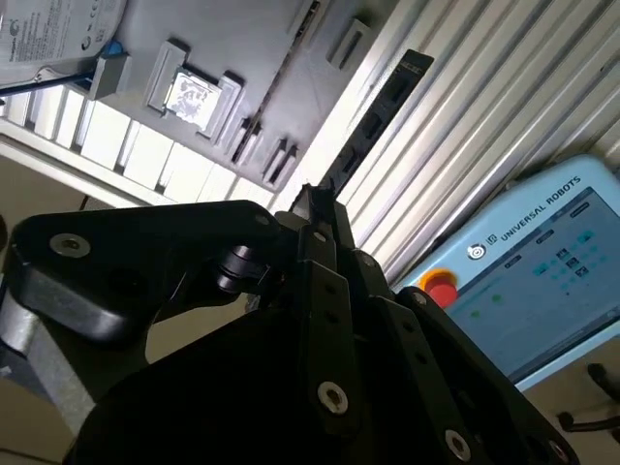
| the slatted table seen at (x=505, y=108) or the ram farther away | The slatted table. |
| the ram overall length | 2.4 in. |
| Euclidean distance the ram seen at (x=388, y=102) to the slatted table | 9.1 in. |
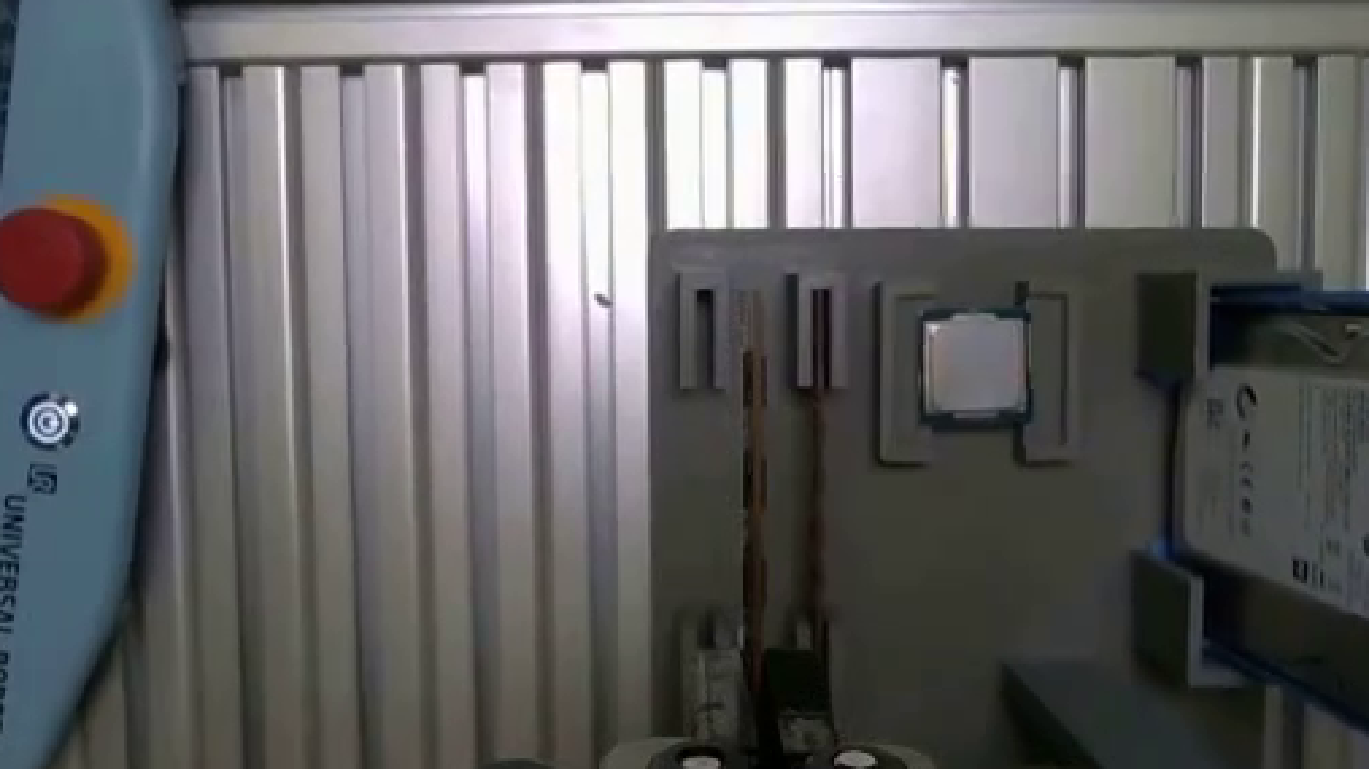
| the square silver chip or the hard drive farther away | The square silver chip. |
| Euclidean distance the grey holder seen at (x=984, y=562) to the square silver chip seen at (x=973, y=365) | 2.7 in. |
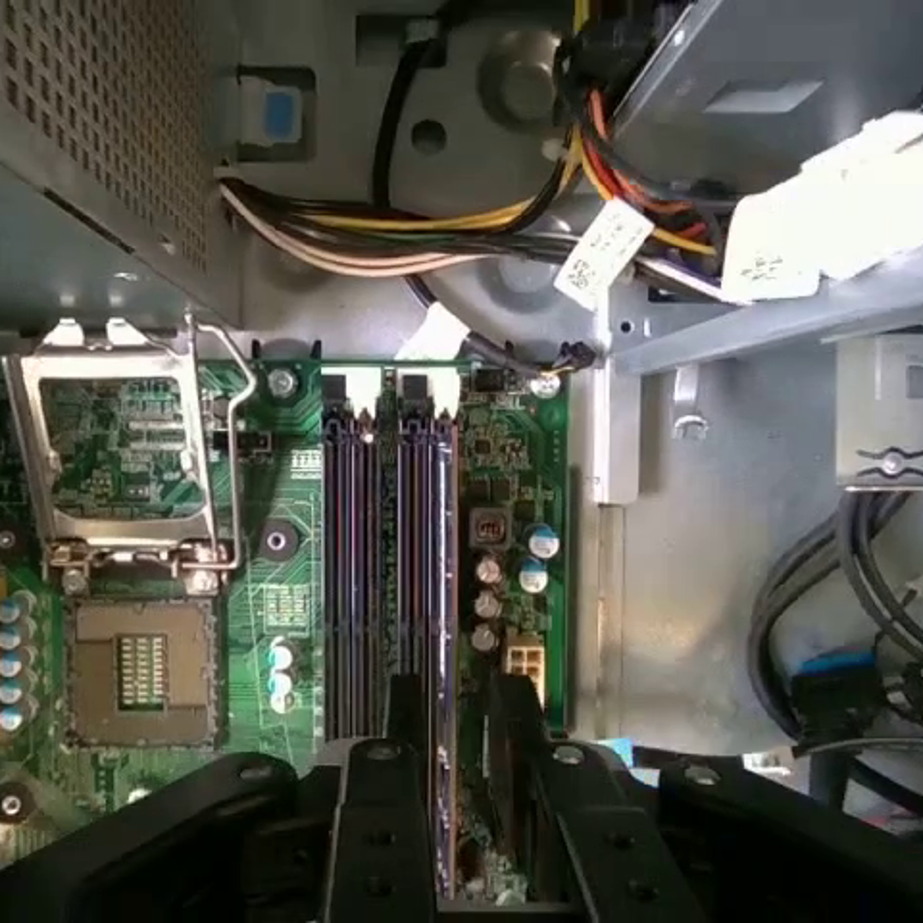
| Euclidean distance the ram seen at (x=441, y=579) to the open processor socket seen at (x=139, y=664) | 3.4 in. |
